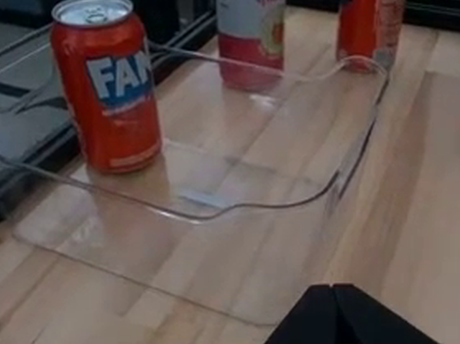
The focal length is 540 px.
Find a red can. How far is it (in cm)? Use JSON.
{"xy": [98, 30], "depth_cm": 34.8}
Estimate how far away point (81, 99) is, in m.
0.379
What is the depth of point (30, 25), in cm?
268.8
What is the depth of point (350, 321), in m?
0.087
